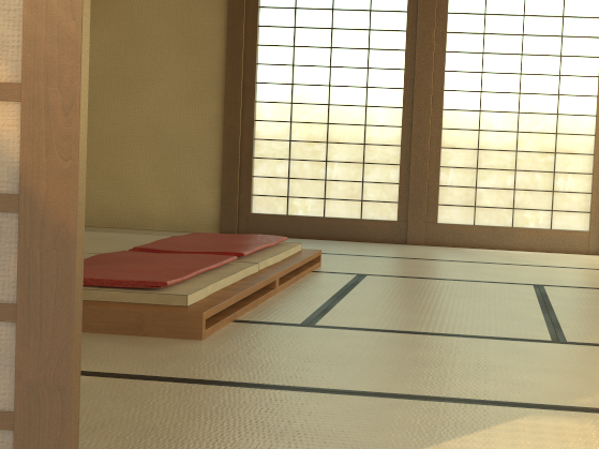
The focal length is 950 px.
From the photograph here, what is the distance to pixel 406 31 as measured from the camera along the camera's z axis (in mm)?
7379

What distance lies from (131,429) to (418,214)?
17.3 ft

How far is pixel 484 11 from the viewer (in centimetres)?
726

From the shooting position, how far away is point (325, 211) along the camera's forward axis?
25.0 feet

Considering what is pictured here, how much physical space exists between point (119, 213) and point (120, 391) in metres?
5.35

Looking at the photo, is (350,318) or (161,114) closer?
(350,318)

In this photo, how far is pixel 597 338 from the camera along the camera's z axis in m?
3.72

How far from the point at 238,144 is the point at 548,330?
4239 millimetres

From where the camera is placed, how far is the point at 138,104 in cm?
786

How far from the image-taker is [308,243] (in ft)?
23.5

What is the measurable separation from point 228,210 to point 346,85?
1379 mm

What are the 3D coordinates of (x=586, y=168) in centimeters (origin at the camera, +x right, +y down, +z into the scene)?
(222, -43, 719)

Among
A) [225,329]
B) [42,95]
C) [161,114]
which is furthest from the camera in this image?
[161,114]

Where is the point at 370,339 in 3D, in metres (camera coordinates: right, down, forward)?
(0.27, 0.43, 3.57)

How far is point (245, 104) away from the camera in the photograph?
25.2 ft

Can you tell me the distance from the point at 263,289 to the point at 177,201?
11.3 ft

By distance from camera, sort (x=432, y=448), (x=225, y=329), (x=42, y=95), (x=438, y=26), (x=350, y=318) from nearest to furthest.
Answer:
(x=42, y=95)
(x=432, y=448)
(x=225, y=329)
(x=350, y=318)
(x=438, y=26)

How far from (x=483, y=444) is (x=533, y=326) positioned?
174 cm

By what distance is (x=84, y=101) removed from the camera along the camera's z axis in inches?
61.9

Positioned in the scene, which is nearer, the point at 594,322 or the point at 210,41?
the point at 594,322

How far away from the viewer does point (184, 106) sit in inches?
307

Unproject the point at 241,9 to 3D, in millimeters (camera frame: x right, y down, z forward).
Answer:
(-453, -1706, 7586)
